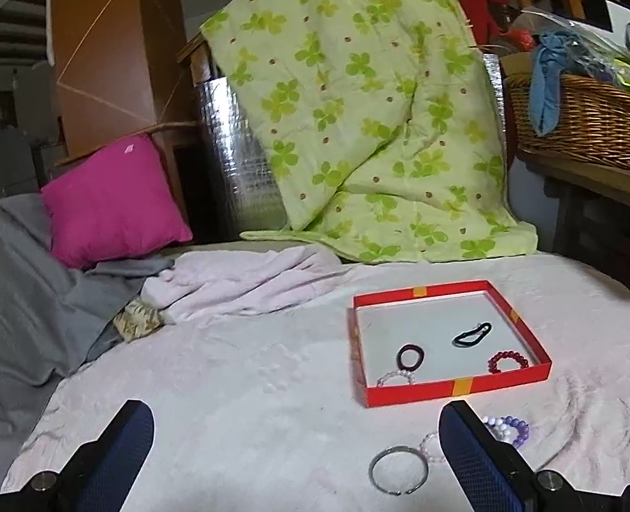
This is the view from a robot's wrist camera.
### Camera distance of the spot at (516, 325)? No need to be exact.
53 centimetres

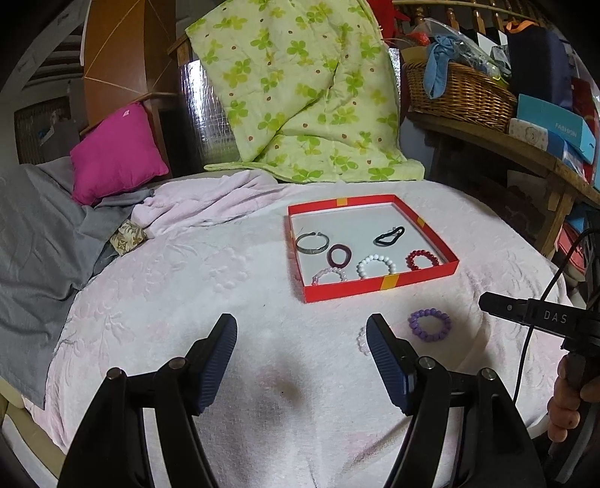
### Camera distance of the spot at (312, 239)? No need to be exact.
44 centimetres

